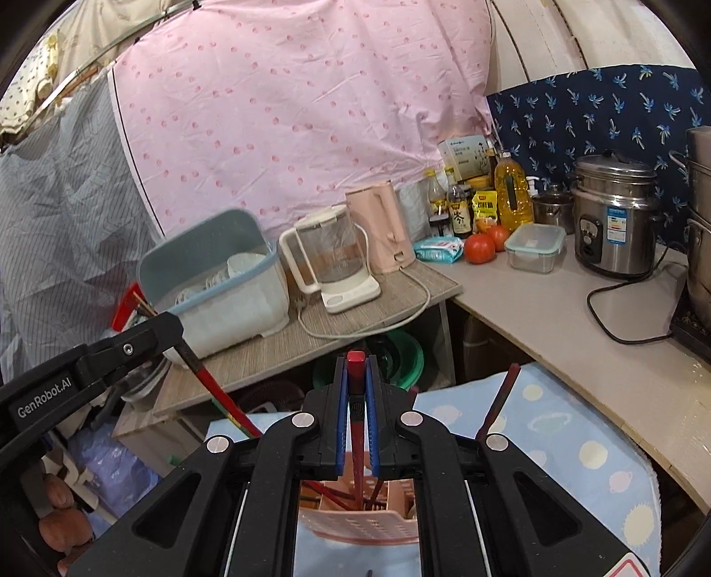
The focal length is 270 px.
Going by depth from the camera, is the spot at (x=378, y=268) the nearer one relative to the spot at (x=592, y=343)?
No
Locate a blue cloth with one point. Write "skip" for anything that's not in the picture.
(x=572, y=448)
